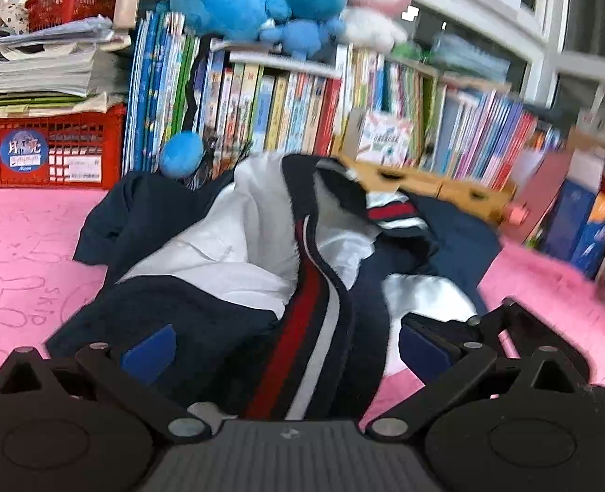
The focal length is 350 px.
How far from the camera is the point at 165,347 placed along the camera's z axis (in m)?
0.12

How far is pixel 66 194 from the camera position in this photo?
1.427 feet

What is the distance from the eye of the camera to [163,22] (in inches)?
16.22

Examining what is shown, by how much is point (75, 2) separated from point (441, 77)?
2.333ft

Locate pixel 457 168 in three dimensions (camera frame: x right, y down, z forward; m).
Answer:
(0.339, -0.166, 0.691)

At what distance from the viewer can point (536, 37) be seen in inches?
28.00

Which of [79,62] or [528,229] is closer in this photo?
[79,62]

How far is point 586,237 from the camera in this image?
505 millimetres

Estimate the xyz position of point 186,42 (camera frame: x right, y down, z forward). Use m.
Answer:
(-0.180, -0.319, 0.456)

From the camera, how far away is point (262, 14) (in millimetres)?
477

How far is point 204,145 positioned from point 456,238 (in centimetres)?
40.5

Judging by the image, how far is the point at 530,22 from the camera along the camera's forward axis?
0.68 m

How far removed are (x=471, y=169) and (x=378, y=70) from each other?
1.016 feet

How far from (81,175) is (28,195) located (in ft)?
0.31

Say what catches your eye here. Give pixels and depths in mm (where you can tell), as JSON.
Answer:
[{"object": "jacket", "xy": [244, 275]}, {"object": "red crate", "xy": [35, 145], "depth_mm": 420}]

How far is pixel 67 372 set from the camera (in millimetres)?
75

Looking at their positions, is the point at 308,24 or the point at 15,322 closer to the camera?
the point at 15,322

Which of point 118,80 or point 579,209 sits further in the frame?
point 579,209
